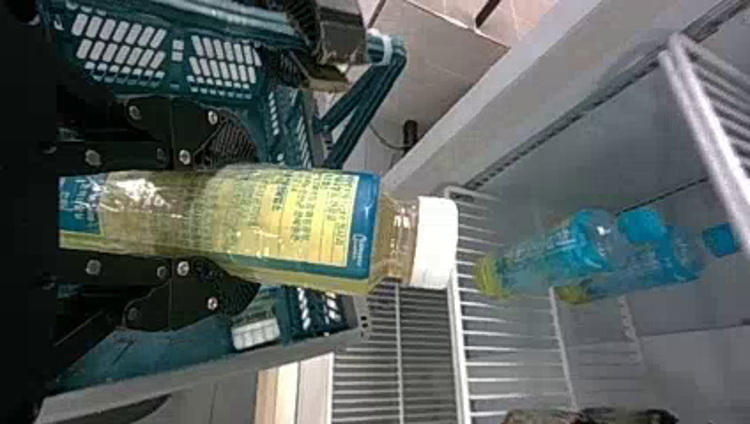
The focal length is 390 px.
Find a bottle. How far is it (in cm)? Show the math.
Pixel: (296, 227)
Opposite edges: (252, 279), (263, 166)
Size in pixels = sqrt((263 - 252)**2 + (279 - 166)**2) = 114 px
True size ~ 4.7 cm
Depth = focal length * true size / size in pixels = 390 * 4.7 / 114 = 16.1 cm
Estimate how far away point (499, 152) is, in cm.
45.5
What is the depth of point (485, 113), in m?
0.39
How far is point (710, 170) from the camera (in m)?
0.24
